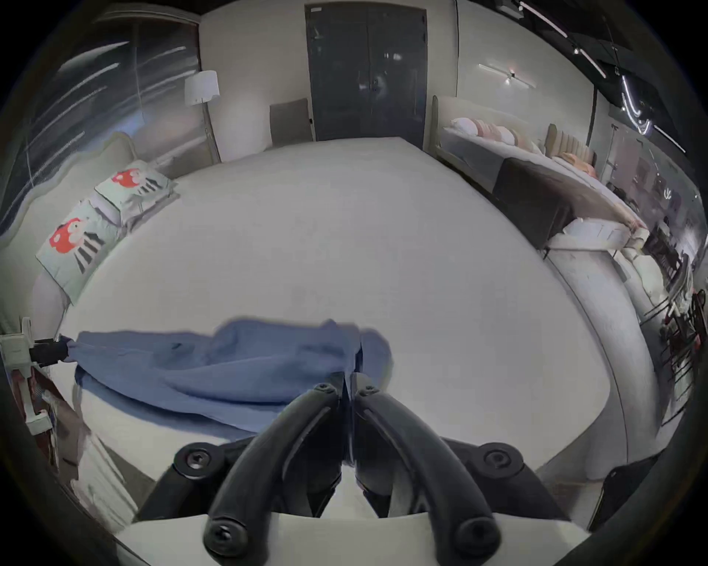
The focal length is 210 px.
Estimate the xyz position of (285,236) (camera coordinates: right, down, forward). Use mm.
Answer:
(-134, -93, 390)

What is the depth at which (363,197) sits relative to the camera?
49.2 centimetres

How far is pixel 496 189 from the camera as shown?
1.354m

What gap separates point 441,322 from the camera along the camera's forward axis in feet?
0.828

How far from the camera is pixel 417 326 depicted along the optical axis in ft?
0.823

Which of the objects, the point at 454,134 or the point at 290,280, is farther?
the point at 454,134

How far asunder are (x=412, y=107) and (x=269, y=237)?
113.56 inches

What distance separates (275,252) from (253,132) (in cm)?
270.6

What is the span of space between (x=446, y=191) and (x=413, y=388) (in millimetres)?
533

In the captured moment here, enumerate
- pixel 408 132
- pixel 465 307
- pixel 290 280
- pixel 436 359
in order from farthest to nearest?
pixel 408 132 → pixel 290 280 → pixel 465 307 → pixel 436 359

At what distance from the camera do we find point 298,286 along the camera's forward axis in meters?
0.301

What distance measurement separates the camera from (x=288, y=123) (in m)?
1.507

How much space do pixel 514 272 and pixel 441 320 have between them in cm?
20.0

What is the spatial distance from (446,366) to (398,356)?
5.8 centimetres

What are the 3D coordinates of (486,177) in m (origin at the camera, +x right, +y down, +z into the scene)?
(1.163, -0.935, 1.442)

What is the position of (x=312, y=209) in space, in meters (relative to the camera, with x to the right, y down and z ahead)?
(-0.095, -0.170, 0.456)

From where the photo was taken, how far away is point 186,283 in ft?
1.035

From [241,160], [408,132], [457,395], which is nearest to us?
[457,395]

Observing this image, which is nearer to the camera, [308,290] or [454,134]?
[308,290]

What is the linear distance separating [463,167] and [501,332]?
86.91 inches

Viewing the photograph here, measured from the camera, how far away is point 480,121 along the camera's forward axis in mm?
1752

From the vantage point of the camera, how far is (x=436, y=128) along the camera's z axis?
6.842 feet

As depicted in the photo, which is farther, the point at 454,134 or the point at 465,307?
the point at 454,134
